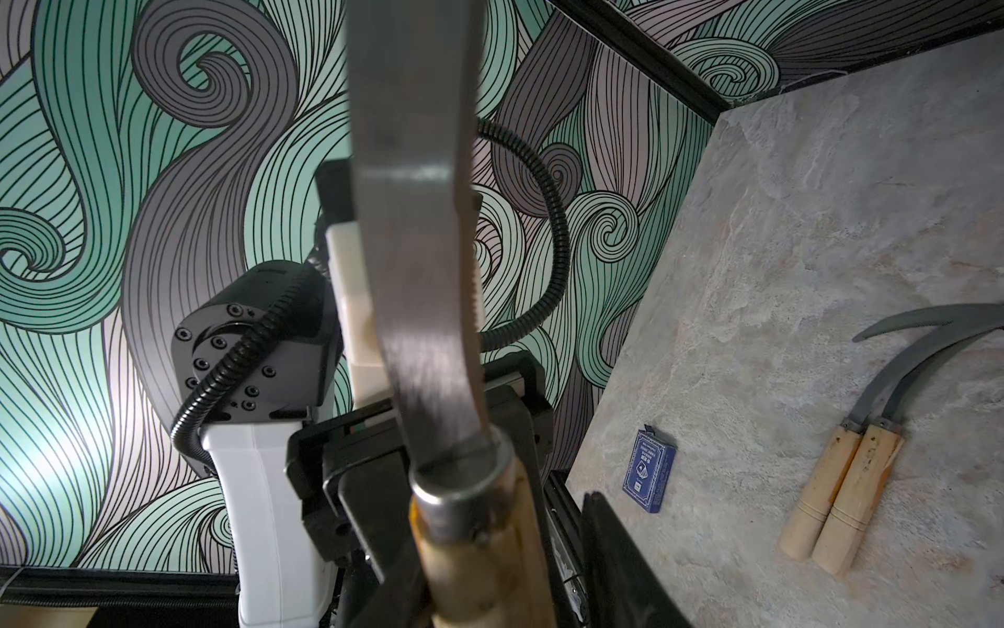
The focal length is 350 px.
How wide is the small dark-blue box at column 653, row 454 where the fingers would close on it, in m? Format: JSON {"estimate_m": 0.056}
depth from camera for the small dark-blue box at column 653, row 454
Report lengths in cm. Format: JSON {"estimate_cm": 51.3}
